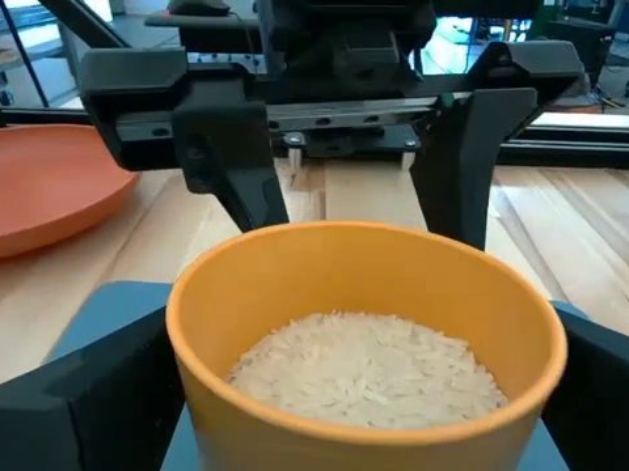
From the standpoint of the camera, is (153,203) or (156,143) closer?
(156,143)

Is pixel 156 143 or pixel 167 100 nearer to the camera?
pixel 167 100

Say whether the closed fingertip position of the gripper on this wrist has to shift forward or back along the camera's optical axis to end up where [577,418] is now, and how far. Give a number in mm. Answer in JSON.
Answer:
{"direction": "back", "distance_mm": 28}

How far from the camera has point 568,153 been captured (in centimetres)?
40.9

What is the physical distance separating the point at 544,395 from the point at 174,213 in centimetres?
29.4

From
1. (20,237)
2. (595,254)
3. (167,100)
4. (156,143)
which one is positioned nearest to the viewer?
(167,100)

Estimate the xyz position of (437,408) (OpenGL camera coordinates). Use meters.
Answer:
(0.026, -0.037, -0.089)

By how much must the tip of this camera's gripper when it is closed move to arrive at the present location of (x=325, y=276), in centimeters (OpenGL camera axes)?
(-0.8, 0.8, -0.8)

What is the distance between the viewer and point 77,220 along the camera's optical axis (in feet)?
0.886

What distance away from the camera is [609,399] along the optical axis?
0.073 meters

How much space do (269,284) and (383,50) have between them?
0.096 meters

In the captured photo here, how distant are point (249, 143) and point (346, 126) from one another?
0.048 meters

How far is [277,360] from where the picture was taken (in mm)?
105

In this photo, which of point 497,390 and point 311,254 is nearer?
point 497,390

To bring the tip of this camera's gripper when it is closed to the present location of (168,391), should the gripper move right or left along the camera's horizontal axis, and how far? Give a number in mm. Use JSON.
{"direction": "left", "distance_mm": 41}

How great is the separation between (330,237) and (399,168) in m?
0.300

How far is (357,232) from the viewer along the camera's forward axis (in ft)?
0.375

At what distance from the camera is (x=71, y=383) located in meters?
0.062

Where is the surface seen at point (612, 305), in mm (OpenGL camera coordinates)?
(175, -41, -247)

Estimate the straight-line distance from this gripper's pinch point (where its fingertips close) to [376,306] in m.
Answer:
0.012

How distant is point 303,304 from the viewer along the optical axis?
0.387 feet

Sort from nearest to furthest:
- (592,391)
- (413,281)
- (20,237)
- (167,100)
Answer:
(592,391)
(413,281)
(167,100)
(20,237)

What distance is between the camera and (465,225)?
16.4 cm

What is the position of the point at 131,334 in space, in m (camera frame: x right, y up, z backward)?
(-0.034, -0.019, -0.080)

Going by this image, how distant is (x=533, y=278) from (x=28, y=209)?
1.154ft

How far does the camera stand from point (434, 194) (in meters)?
0.177

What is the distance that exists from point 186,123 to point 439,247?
0.088 meters
